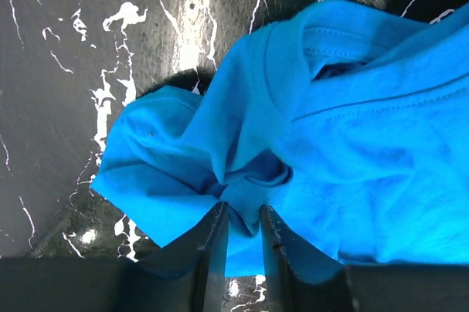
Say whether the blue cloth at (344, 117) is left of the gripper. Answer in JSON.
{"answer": false}
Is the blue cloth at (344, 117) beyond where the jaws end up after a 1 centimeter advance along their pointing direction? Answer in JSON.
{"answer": true}
